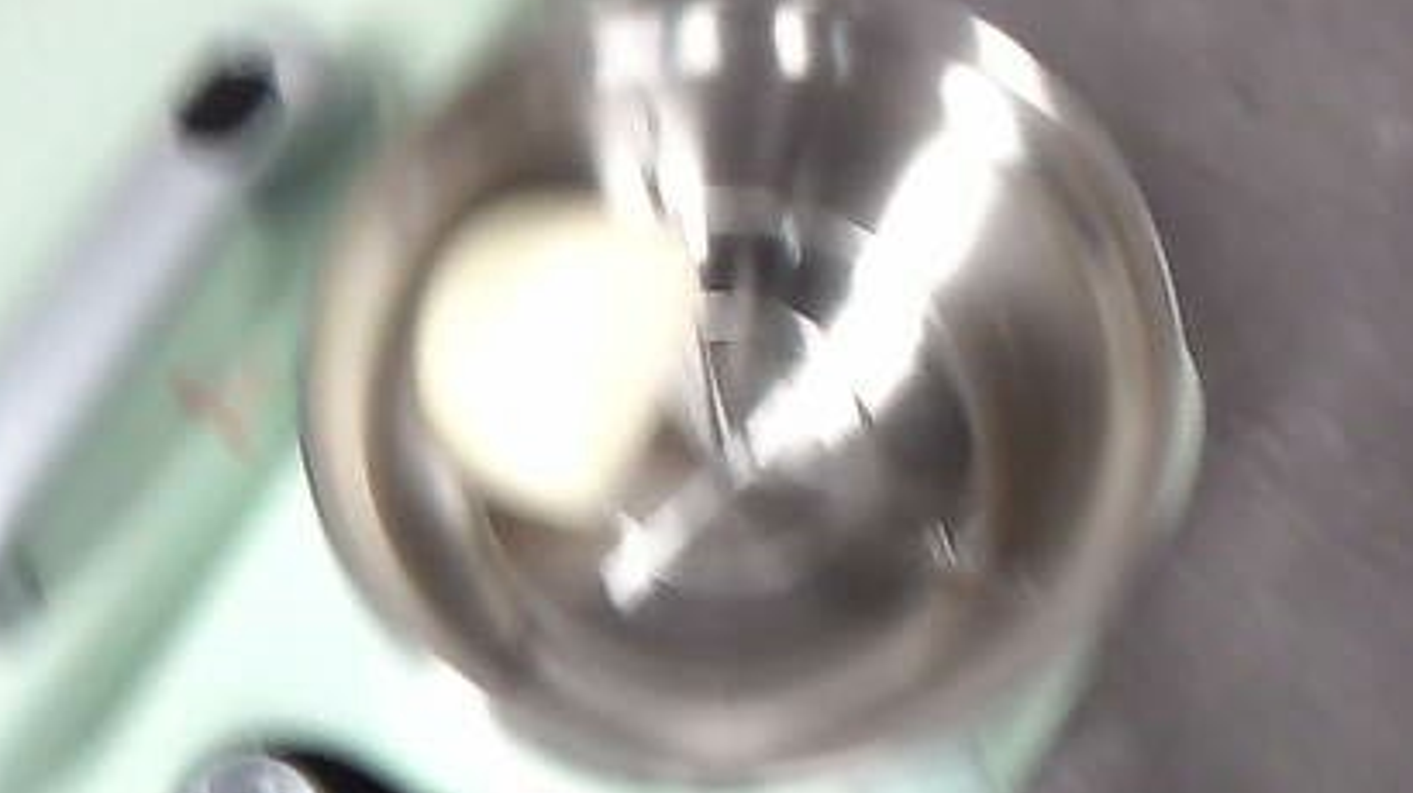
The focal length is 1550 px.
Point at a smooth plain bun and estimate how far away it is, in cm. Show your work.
Pixel: (553, 353)
Opposite edges: (477, 478), (611, 218)
Size in pixels = √((611 − 477)² + (478 − 218)²) = 292 px
Real size ≈ 5.6 cm
Distance from the camera = focal length × real size ÷ size in pixels = 1550 × 5.6 ÷ 292 = 29.7 cm
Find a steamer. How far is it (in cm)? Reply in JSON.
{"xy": [749, 360], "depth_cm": 31.2}
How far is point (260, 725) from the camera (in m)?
0.349
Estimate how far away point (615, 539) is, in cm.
30.9
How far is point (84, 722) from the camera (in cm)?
33.8
